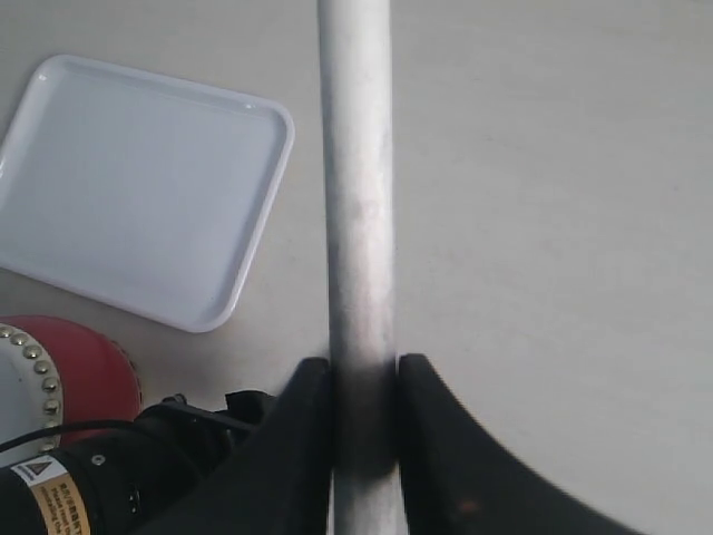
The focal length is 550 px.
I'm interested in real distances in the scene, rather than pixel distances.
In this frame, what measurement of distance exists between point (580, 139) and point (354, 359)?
1.176 feet

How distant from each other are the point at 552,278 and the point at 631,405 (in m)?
0.094

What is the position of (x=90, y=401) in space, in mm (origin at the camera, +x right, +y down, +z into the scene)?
(-182, 108, 382)

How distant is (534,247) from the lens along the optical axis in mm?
393

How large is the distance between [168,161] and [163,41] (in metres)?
0.116

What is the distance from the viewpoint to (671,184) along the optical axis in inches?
15.13

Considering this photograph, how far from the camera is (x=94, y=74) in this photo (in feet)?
1.654

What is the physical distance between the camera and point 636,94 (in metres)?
0.404

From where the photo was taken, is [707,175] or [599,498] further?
[707,175]

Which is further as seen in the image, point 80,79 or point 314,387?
point 80,79

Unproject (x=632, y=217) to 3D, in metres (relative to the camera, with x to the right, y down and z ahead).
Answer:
(0.193, -0.019, 0.384)

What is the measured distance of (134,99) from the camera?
0.490m

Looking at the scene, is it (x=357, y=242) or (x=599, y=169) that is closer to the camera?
(x=357, y=242)

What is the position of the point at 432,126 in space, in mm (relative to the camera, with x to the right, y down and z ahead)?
(61, -93, 430)

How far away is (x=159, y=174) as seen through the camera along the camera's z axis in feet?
1.533

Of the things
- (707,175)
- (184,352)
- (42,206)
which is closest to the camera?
(707,175)

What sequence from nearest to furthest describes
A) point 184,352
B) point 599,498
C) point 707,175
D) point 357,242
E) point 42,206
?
point 357,242
point 599,498
point 707,175
point 184,352
point 42,206

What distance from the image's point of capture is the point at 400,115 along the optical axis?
17.23 inches

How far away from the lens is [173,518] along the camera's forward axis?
0.210ft

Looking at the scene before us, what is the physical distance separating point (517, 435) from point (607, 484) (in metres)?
0.060

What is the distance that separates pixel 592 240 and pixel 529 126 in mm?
96

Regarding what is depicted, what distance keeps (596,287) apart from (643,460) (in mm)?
112

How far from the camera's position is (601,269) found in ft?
1.249
